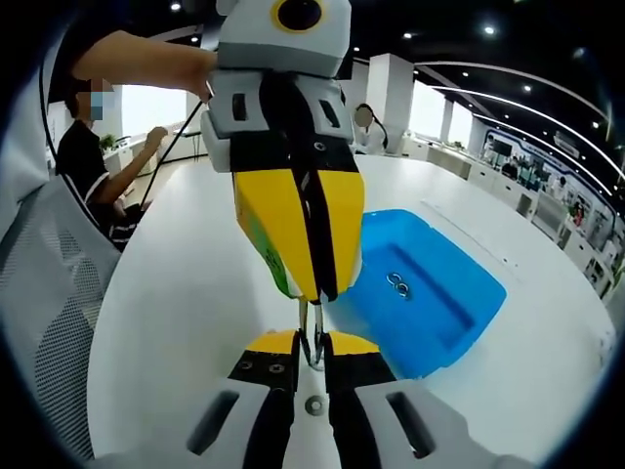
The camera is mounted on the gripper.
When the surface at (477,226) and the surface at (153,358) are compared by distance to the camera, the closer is the surface at (153,358).
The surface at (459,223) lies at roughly 14 inches from the camera.
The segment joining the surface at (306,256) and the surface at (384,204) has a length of 14 inches.
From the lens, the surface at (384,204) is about 15 inches away.
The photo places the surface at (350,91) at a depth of 143 inches.
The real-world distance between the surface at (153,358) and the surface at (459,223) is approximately 20 inches.
